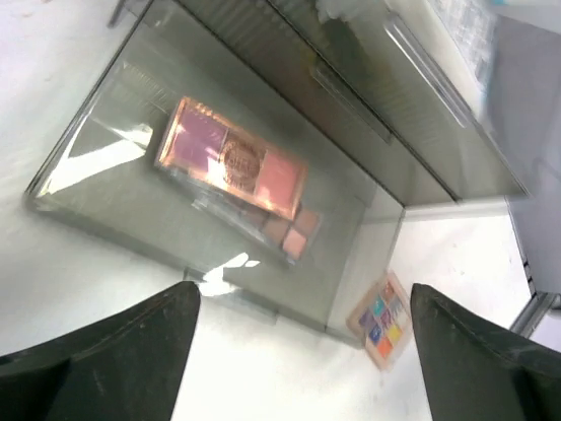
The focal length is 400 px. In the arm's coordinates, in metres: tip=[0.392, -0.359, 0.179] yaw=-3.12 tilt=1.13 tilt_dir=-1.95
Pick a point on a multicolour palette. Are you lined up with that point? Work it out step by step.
Multicolour palette: pixel (379, 320)
Going straight down, the gripper lands at: (165, 289)
Error right in the picture ≈ 0.206 m
Error up in the picture ≈ -0.029 m
Picture right, in the arm's axes = (cos(yaw), sin(yaw)) = (cos(-3.12), sin(-3.12)) = (-1.000, -0.022)
Picture up, in the arm's axes = (-sin(yaw), cos(yaw)) = (0.022, -1.000)
Move = error right × picture right + error up × picture up = 0.206 × (-1.000, -0.022) + (-0.029) × (0.022, -1.000) = (-0.207, 0.024) m
New position = tip + move = (0.392, -0.359) + (-0.207, 0.024) = (0.185, -0.335) m
Length of the move = √((-0.207)² + 0.024²) = 0.208 m
Lined up (within 0.02 m)? 0.208 ≥ 0.02, so no
